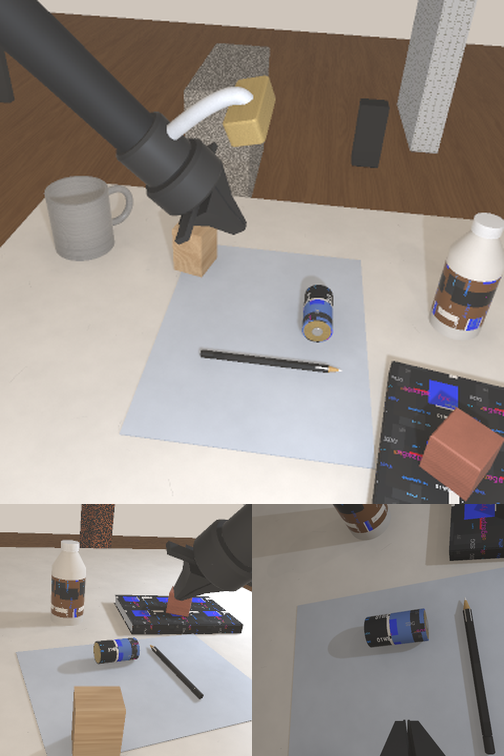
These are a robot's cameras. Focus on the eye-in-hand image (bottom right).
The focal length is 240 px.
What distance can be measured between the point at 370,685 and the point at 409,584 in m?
0.123

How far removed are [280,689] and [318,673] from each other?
0.055m

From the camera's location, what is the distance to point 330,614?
0.303 m

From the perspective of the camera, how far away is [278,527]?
1.239ft

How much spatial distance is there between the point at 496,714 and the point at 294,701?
0.216m

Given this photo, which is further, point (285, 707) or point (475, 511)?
point (285, 707)

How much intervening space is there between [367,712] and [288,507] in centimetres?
33.2

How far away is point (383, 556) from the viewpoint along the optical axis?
30.3 centimetres

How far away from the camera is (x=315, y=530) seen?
351 mm

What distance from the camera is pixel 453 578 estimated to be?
0.265m

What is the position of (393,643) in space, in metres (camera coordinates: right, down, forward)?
(0.016, 0.014, 0.247)

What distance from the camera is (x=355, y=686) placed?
0.267m

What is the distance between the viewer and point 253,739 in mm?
289

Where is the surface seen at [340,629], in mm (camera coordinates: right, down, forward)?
(-45, -1, 292)

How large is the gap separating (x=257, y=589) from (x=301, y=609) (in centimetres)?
8.9

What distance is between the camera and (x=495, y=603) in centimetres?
24.4

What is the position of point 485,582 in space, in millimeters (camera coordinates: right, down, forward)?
(113, -50, 252)

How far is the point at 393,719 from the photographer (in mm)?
244

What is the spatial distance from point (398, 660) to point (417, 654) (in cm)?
2.0
